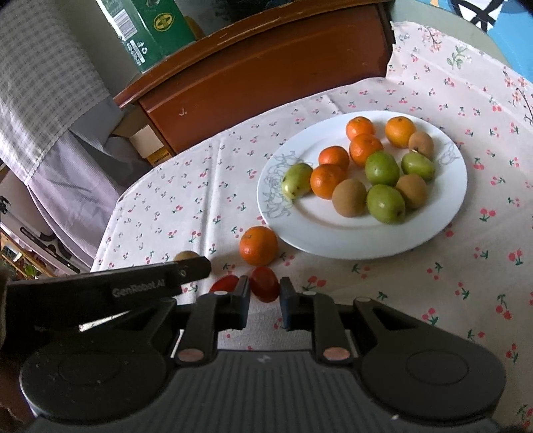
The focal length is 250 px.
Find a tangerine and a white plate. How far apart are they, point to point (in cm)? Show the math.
Tangerine: pixel (326, 176), depth ≈ 19.8 cm
White plate: pixel (309, 224), depth ≈ 19.8 cm
Gap across the image ≈ 4.2 cm
Depth gap = 19.8 - 19.8 = 0.0 cm
Straight-line distance = √(gap across the image² + depth gap²) = √(4.2² + 0.0²) = 4.2 cm
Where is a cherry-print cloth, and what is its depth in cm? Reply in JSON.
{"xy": [467, 281], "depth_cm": 11.8}
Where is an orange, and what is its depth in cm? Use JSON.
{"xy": [400, 128], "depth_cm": 19.8}
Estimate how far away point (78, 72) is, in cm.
42.2
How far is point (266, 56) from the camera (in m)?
0.31
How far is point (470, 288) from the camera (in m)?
0.11
